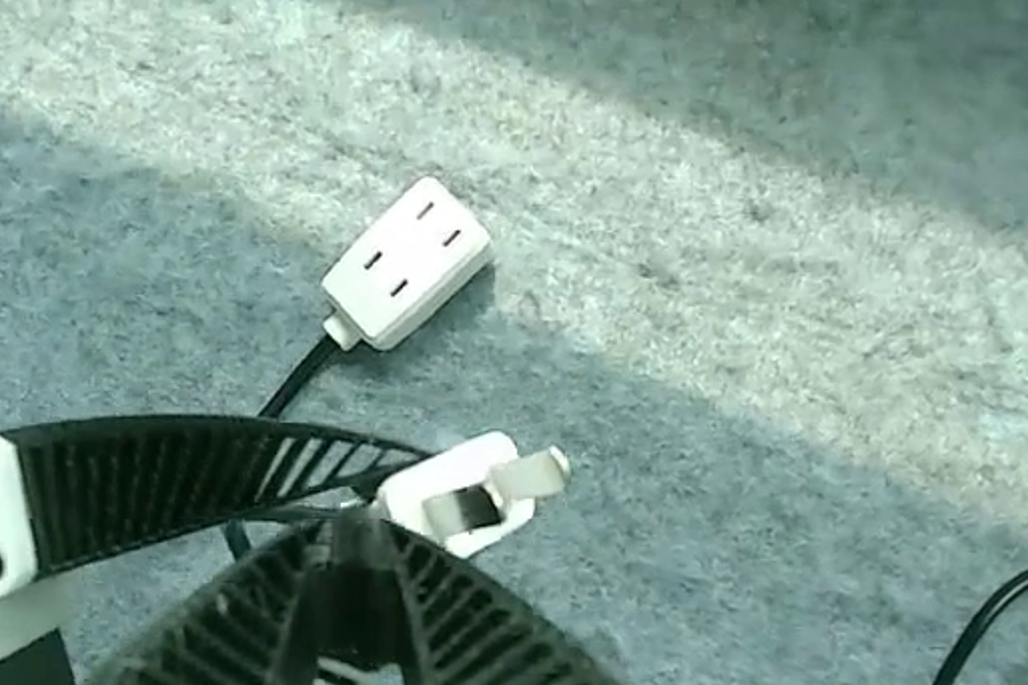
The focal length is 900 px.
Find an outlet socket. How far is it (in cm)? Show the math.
Position in the image: (407, 261)
Edge pixels: (335, 338), (466, 206)
Size in pixels = √((466 − 335)² + (338 − 206)²) = 186 px
Physical size ≈ 5.7 cm
Depth = focal length × physical size ÷ size in pixels = 900 × 5.7 ÷ 186 = 27.6 cm
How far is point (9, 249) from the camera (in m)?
0.297
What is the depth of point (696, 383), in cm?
28.1
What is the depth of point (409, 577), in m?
0.109
